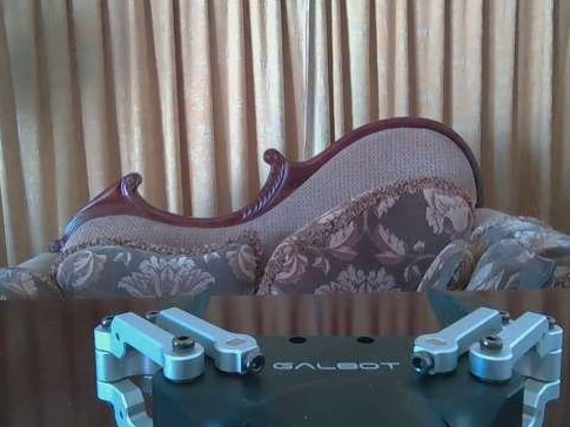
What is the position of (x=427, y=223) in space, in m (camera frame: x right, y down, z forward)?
(0.465, 0.031, 1.489)

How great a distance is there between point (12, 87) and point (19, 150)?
31.7 cm

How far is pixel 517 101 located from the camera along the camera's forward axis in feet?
7.413

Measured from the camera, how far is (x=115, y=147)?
2.358 metres

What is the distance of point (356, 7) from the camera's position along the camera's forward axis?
7.213 ft

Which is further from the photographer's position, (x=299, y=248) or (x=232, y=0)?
(x=232, y=0)

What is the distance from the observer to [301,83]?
223.7cm

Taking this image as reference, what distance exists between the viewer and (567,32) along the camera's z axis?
7.194 ft

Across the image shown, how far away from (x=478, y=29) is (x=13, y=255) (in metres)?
2.625

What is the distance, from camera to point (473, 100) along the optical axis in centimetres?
224.3

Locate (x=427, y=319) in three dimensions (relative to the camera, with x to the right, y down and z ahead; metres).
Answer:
(0.165, 0.123, 0.534)

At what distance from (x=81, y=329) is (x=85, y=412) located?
0.582 feet

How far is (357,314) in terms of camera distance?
55.6 centimetres

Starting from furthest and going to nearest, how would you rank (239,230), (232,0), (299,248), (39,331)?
(232,0) → (239,230) → (299,248) → (39,331)

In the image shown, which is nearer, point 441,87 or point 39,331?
point 39,331

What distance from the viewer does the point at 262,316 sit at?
1.833ft

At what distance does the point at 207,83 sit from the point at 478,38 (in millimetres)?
1362

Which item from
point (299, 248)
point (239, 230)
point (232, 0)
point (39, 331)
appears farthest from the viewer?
point (232, 0)

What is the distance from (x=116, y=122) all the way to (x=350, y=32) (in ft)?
4.138

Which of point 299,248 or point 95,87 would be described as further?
point 95,87

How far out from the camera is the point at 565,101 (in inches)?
88.25

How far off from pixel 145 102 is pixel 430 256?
5.200ft

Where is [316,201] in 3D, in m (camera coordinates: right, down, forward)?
(0.122, -0.049, 1.739)
